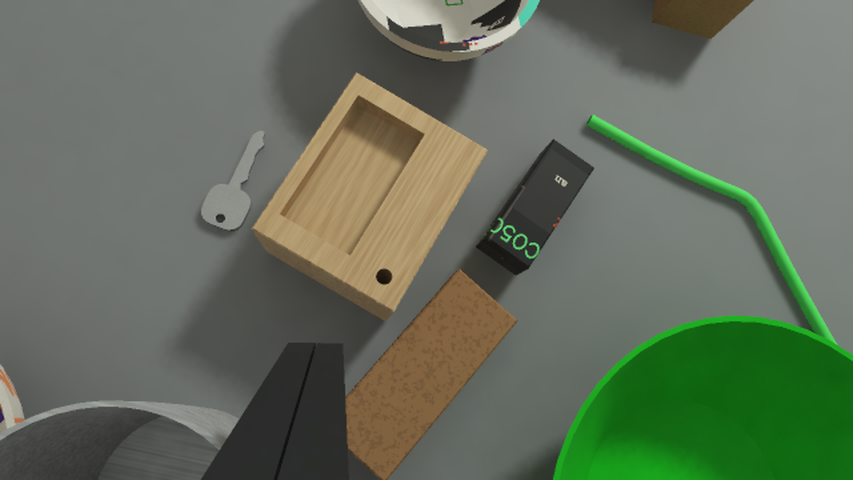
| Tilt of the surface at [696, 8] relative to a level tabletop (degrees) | 90 degrees |
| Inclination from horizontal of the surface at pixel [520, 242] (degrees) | 0 degrees |
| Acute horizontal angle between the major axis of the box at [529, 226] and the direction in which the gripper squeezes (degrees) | 56 degrees |
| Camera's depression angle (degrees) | 76 degrees |
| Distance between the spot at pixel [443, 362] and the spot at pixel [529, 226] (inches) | 3 in |
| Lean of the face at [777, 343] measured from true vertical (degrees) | 27 degrees |
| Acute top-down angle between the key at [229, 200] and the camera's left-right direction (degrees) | 69 degrees |
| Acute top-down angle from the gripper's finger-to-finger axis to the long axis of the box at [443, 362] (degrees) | 50 degrees |
